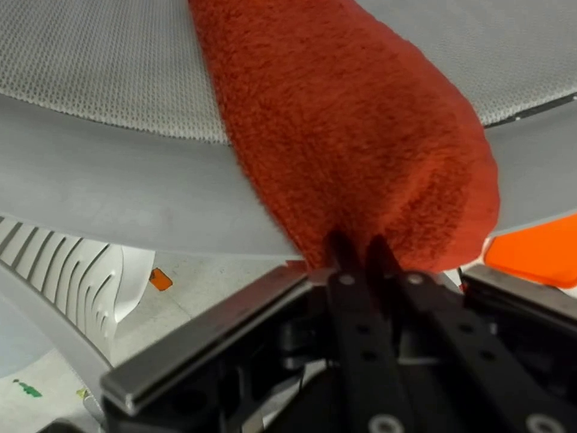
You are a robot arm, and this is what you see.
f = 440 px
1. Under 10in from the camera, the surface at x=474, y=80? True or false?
true
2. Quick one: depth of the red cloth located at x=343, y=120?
approx. 6.8in
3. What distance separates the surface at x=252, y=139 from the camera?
approx. 6.9in
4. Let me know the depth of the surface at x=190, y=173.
approx. 6.7in
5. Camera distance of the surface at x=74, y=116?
approx. 6.6in
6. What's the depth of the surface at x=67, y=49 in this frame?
approx. 7.2in
